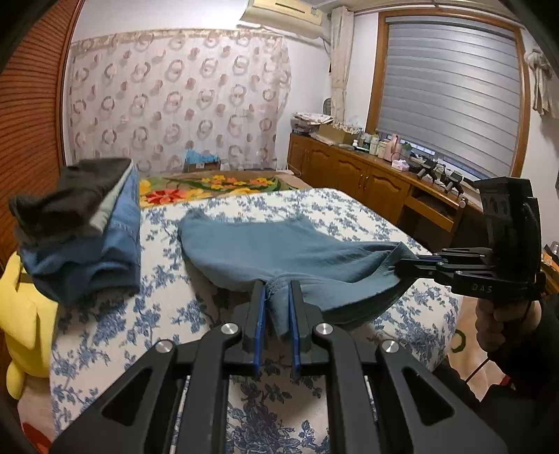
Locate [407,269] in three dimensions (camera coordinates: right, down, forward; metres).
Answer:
(0.129, 0.037, 0.184)

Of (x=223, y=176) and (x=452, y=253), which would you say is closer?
(x=452, y=253)

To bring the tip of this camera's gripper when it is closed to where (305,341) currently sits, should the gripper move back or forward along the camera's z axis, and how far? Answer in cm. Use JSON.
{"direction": "back", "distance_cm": 6.0}

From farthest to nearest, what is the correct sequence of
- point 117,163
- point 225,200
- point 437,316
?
1. point 225,200
2. point 117,163
3. point 437,316

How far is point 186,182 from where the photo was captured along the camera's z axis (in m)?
1.25

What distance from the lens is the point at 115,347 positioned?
15.6 centimetres

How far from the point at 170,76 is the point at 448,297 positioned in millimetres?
2265

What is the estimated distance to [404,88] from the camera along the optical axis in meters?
1.36

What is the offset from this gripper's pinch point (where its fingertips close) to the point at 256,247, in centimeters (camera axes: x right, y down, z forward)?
(-2.9, -1.4, 15.7)

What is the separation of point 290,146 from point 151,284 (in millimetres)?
2364

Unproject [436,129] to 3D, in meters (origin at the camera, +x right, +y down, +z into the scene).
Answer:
(1.296, -0.843, 1.249)

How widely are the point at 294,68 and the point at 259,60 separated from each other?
42.5 cm

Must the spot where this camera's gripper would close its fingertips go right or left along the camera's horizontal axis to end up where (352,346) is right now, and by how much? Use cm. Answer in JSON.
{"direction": "right", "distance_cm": 2.6}

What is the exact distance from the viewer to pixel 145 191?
43.14 inches

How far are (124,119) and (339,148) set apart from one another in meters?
1.96

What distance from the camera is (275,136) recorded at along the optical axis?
2221mm

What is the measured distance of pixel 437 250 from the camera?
131.8 cm

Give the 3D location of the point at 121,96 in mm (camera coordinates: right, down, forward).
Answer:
(-1395, -1200, 1230)

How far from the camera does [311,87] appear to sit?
2.05 meters

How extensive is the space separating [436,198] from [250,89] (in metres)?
1.89

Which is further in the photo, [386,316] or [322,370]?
[386,316]

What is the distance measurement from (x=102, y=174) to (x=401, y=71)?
223.6 cm

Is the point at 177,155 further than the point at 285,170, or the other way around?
the point at 285,170

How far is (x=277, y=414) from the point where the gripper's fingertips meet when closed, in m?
0.13

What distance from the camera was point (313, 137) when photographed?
1991mm

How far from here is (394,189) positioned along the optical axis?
130.3 centimetres

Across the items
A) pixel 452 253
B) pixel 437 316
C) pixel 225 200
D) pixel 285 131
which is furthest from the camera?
pixel 285 131
